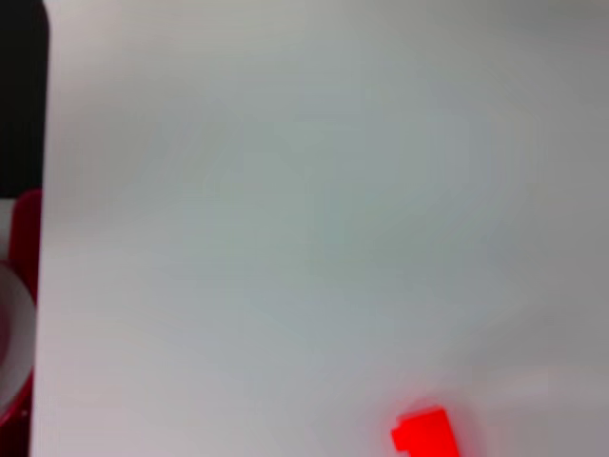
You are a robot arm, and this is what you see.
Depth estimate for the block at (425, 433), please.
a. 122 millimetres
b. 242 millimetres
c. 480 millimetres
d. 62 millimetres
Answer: b
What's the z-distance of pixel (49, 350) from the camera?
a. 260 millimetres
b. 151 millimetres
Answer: a
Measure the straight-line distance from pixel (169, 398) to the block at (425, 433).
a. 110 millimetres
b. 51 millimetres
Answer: a
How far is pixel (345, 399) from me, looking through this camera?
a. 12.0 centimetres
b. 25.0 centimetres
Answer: b
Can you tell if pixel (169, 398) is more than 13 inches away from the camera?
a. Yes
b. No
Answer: b
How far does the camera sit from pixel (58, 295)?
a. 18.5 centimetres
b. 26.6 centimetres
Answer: b
